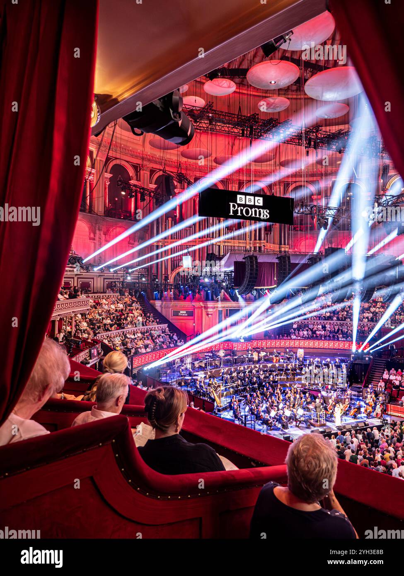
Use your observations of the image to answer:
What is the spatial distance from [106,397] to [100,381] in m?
0.13

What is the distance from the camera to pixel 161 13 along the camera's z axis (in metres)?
3.51

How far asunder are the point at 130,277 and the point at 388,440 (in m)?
17.1

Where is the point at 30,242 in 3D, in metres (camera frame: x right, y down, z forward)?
(-1.02, -0.27, 2.12)

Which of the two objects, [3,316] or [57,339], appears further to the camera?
[57,339]

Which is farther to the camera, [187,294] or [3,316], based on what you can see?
[187,294]

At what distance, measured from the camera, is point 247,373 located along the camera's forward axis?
19.2 meters

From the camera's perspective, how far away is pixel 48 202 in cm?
215

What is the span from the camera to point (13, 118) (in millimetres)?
2289

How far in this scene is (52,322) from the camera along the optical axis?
12.8 m

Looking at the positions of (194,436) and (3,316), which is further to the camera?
(194,436)

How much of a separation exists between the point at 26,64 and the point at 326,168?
28179 millimetres

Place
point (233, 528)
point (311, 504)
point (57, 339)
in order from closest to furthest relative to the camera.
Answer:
point (311, 504), point (233, 528), point (57, 339)

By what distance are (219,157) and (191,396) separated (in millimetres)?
13727

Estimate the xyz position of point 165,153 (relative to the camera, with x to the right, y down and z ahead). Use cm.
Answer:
(-267, -972, 2595)

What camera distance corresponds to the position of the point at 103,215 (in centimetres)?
2253

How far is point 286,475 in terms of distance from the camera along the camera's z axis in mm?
2568

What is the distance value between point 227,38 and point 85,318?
1452cm

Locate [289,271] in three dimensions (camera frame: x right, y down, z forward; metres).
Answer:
(4.66, -0.88, 19.19)

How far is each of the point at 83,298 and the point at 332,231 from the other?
64.5ft

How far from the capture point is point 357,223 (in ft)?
82.7

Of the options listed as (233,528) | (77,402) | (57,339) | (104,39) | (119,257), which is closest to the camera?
(233,528)

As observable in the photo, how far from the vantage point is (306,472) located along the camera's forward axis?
191cm
